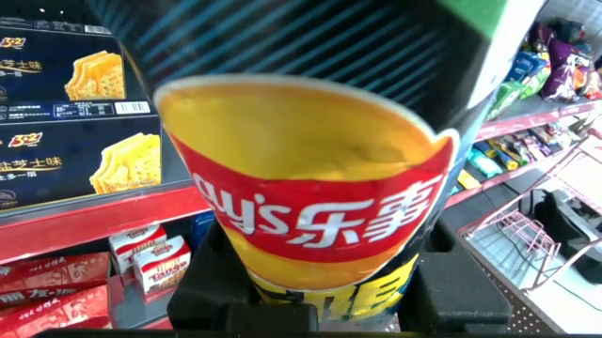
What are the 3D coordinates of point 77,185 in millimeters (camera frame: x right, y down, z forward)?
(-230, 17, 322)

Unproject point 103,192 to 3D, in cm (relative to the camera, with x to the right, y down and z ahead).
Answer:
(-21.6, 2.6, 34.4)

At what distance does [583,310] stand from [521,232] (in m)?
0.40

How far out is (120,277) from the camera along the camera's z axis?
611 millimetres

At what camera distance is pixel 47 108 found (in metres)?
0.28

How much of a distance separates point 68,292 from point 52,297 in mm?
23

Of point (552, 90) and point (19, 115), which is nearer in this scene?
point (19, 115)

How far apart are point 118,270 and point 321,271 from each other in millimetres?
657

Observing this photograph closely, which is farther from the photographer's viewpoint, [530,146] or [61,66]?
[530,146]

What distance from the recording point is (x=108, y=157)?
0.32 meters

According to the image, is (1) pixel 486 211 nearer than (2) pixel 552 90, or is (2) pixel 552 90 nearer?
(2) pixel 552 90

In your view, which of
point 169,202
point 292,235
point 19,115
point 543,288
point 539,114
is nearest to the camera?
point 292,235

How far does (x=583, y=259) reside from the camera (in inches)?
59.87

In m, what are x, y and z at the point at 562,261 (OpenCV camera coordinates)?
(1.318, 0.463, 1.533)

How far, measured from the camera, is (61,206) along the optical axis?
0.32 meters

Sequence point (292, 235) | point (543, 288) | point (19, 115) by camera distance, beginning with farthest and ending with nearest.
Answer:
point (543, 288) → point (19, 115) → point (292, 235)

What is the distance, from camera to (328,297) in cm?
7.1

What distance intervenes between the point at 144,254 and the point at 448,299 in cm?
60.2

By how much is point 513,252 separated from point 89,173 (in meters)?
1.79

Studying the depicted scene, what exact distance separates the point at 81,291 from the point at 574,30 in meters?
1.59

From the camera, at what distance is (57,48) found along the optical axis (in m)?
0.38

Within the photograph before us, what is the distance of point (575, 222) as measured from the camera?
1.56 m

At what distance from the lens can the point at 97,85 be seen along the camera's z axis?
0.43 meters
